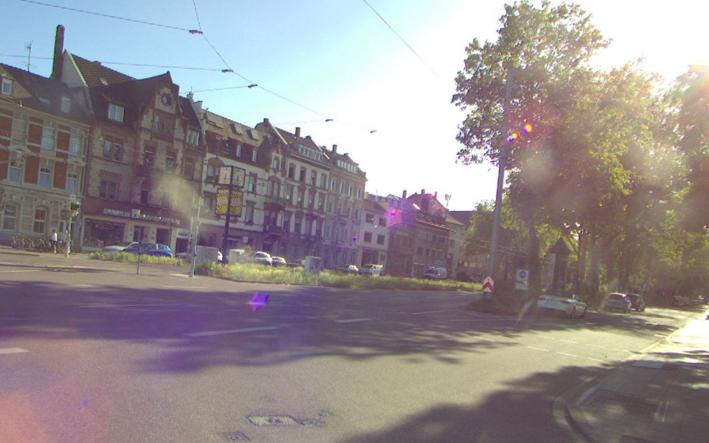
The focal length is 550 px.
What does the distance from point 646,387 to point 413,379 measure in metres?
4.34

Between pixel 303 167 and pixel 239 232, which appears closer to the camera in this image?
pixel 239 232

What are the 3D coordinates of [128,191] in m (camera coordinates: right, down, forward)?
(-22.10, -2.87, 53.00)

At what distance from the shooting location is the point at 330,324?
14.0 meters

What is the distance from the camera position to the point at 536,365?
1144cm

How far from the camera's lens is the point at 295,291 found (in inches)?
966

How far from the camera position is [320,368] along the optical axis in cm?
807

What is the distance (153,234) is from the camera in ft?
180

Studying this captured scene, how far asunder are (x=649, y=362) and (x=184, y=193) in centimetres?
5186

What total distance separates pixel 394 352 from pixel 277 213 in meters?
62.6

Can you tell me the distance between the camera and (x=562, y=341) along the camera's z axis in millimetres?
17724

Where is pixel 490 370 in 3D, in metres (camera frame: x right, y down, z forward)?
(2.45, 2.60, 10.06)

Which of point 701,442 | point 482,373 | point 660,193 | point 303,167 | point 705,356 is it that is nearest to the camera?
point 701,442

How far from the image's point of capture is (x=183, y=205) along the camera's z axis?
5948 centimetres

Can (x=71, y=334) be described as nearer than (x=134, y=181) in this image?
Yes

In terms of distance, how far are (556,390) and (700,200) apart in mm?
15471

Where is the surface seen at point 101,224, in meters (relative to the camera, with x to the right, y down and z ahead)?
(-23.84, 0.27, 50.56)

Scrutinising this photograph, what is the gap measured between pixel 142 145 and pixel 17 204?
43.3 ft

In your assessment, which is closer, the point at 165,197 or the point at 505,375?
the point at 505,375

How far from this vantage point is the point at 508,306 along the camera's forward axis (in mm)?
28032

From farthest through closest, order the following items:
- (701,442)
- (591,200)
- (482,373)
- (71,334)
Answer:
(591,200), (482,373), (71,334), (701,442)

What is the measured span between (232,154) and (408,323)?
52.0 m

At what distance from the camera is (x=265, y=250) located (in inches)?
2782
